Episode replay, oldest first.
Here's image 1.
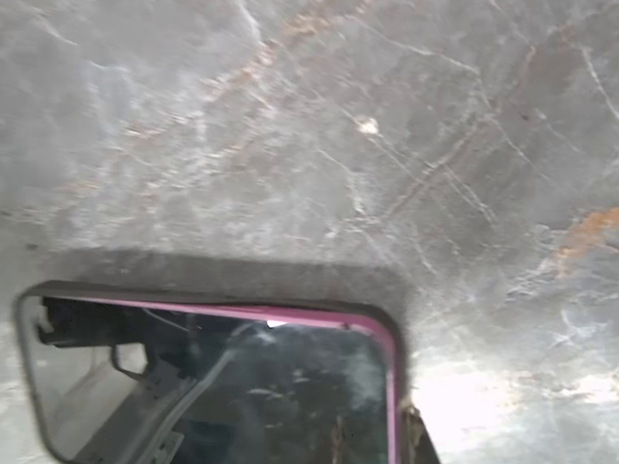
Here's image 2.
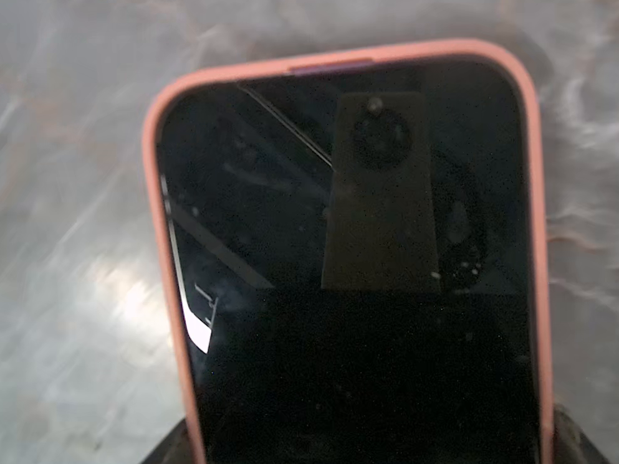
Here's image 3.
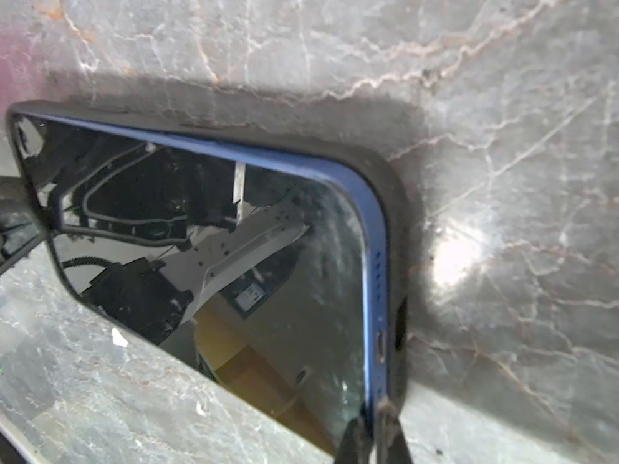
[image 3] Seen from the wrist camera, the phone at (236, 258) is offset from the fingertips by 3.2 cm to the left.
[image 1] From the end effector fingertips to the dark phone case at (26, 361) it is 17.5 cm.
